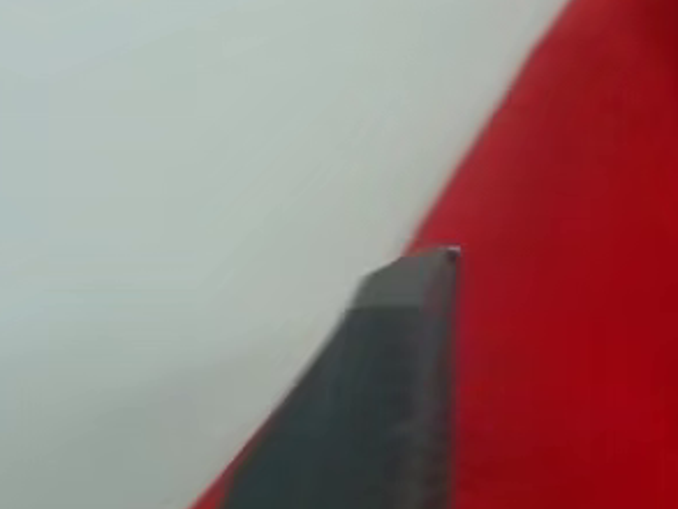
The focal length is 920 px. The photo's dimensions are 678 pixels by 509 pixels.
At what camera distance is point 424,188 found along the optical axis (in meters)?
0.198

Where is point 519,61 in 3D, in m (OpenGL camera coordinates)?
(0.047, 0.051, -0.231)

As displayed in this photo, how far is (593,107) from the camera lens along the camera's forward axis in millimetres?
195

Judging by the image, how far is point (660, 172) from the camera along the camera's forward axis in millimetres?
182

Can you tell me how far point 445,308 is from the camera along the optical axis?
0.080 meters

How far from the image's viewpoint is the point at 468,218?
0.589 ft

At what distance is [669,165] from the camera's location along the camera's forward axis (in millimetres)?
184

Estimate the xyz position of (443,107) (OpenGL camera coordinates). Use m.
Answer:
(0.025, 0.036, -0.218)

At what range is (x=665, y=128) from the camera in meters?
0.190

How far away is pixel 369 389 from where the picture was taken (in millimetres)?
68

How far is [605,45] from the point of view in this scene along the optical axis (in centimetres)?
20.8
